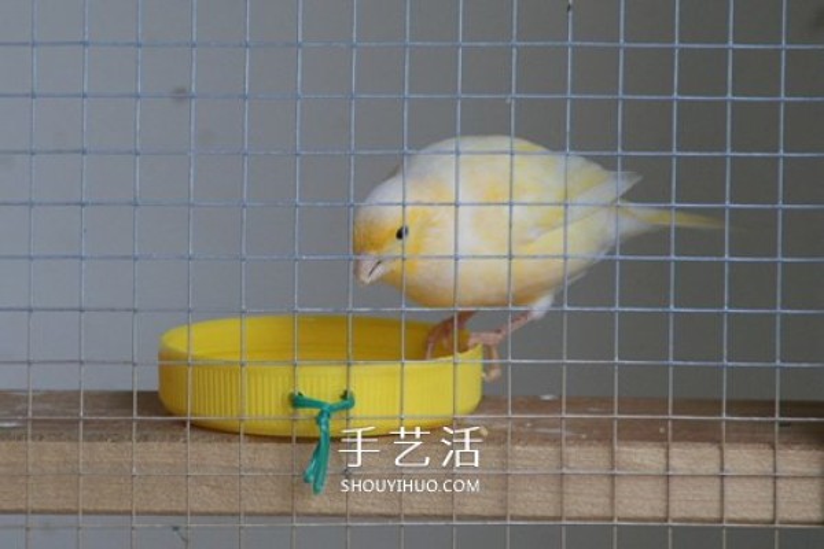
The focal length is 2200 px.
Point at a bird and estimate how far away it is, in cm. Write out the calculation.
Location: (495, 228)
Edges: (352, 250), (720, 223)
Size in the image = √((720 − 352)² + (250 − 223)²) = 369 px
Physical size ≈ 11.3 cm
Distance from the camera = focal length × physical size ÷ size in the image = 2200 × 11.3 ÷ 369 = 67.4 cm
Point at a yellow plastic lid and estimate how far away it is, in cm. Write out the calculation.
Location: (312, 368)
Edges: (161, 368), (479, 379)
Size in the image = √((479 − 161)² + (379 − 368)²) = 318 px
Physical size ≈ 8.8 cm
Distance from the camera = focal length × physical size ÷ size in the image = 2200 × 8.8 ÷ 318 = 60.9 cm
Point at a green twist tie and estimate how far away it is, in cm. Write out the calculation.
Location: (324, 437)
Edges: (315, 493), (324, 402)
Size in the image = √((324 − 315)² + (493 − 402)²) = 91 px
Physical size ≈ 2.5 cm
Distance from the camera = focal length × physical size ÷ size in the image = 2200 × 2.5 ÷ 91 = 60.4 cm
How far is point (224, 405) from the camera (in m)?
0.607
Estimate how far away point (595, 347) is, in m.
0.870
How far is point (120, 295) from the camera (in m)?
0.893
